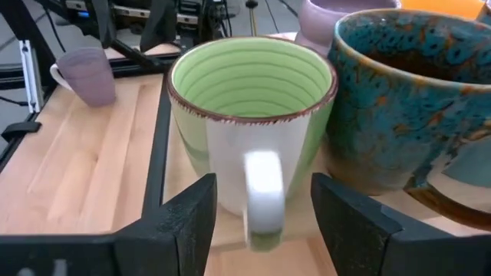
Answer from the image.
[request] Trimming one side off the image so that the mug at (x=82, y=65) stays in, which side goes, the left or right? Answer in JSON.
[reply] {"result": "right"}
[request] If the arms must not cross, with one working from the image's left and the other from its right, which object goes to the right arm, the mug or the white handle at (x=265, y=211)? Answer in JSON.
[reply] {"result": "the white handle"}
